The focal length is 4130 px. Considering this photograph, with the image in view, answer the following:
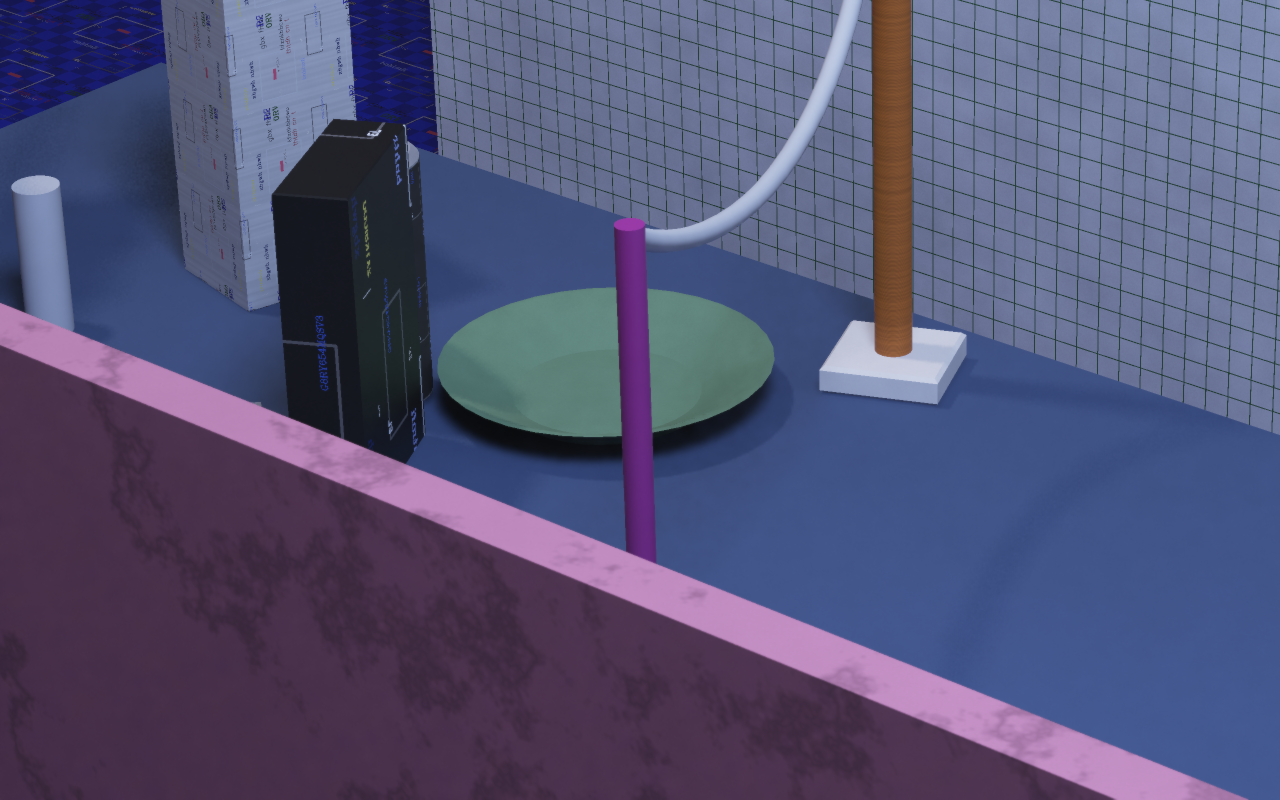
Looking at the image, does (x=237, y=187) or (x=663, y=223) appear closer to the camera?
(x=237, y=187)

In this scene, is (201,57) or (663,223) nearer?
(201,57)

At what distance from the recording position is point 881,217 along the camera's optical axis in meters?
2.015

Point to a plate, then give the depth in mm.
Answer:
(575,363), 2077 mm

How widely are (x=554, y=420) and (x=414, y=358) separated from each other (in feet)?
0.260

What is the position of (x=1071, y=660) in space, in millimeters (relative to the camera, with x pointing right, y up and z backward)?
(189, -114, -1808)

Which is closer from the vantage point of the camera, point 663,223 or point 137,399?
point 137,399

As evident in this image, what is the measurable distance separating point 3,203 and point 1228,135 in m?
0.676

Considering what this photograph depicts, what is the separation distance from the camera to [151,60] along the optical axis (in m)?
4.893

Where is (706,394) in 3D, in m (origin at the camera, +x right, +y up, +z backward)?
(0.033, 0.003, -2.038)

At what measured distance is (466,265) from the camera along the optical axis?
2.195m

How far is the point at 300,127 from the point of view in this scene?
212.8 cm

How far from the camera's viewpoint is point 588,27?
2.561 meters

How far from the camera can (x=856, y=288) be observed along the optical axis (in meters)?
2.488

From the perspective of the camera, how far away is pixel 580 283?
7.121ft

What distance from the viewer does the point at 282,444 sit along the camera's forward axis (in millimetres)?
1203

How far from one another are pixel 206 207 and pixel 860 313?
1.135ft

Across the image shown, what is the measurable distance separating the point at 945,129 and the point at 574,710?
128.4cm

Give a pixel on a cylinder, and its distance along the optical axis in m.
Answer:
[43, 250], 2.108 m
